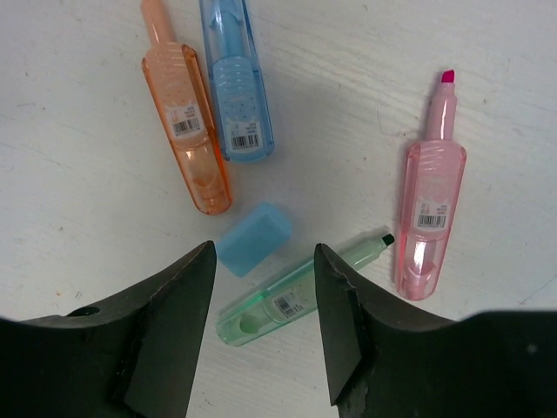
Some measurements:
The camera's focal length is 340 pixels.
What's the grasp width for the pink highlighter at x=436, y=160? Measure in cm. 2.5
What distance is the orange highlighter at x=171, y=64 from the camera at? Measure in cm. 15.9
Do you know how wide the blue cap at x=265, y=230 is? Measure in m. 0.023
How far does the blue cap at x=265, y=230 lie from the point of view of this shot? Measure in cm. 17.9
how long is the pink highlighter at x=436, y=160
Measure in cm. 11.5
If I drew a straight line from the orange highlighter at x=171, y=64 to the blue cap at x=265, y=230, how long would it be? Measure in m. 0.092
